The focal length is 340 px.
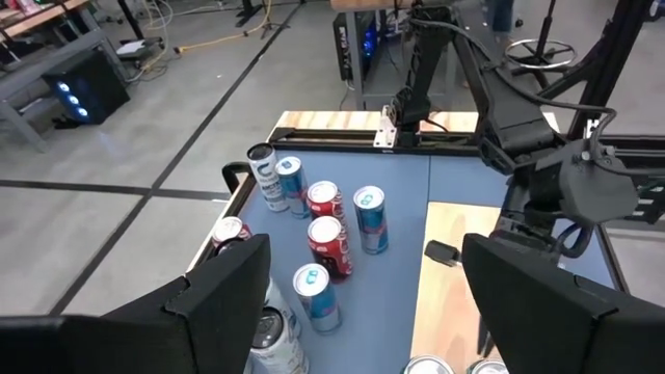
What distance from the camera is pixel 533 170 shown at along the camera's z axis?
1.130 ft

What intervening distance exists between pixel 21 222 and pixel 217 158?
4.414ft

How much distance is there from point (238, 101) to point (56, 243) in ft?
5.28

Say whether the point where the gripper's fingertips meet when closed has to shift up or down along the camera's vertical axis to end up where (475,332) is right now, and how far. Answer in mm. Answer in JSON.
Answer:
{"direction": "down", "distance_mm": 187}

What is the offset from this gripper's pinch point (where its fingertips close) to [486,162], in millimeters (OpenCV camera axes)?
(169, -49, 286)

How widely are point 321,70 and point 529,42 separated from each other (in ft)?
5.48

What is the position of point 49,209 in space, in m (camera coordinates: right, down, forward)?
(-1.929, 0.142, 2.242)

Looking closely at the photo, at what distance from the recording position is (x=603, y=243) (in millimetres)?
588

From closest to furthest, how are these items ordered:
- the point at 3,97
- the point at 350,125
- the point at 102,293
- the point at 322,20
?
the point at 350,125 → the point at 102,293 → the point at 3,97 → the point at 322,20

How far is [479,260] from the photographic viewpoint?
0.312ft

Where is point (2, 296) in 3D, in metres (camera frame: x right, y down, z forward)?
(-1.766, 0.575, 1.771)

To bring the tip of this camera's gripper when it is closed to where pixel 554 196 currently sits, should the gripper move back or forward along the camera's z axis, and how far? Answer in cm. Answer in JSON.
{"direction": "forward", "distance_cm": 19.9}

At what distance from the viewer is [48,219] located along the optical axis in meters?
2.16

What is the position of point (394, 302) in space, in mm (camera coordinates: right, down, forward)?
(102, 197, 577)

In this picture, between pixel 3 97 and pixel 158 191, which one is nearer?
pixel 158 191

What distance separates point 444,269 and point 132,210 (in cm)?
209.7

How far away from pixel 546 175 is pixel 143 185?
7.938 ft

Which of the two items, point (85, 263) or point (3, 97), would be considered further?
point (3, 97)

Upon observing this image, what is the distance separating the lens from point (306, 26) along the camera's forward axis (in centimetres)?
387.0

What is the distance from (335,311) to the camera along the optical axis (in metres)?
0.52

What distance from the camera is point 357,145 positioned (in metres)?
0.88

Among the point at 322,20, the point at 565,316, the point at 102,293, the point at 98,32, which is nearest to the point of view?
the point at 565,316

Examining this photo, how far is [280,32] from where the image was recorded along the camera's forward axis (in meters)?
3.87

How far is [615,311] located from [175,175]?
2.47m

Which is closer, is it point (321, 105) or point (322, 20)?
point (321, 105)

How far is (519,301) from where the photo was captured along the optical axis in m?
0.08

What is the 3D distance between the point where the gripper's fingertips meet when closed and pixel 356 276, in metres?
0.54
